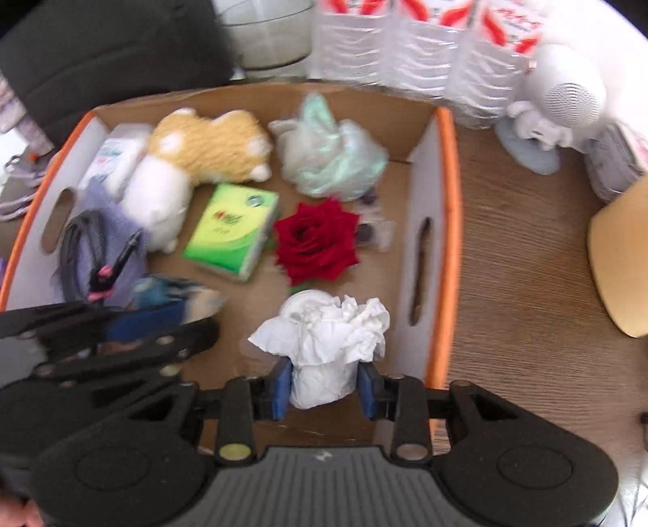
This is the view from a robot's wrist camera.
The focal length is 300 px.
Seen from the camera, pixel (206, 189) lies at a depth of 227 millimetres.
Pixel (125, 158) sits 200 millimetres from the camera.
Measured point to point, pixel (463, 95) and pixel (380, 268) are 190 millimetres apart.
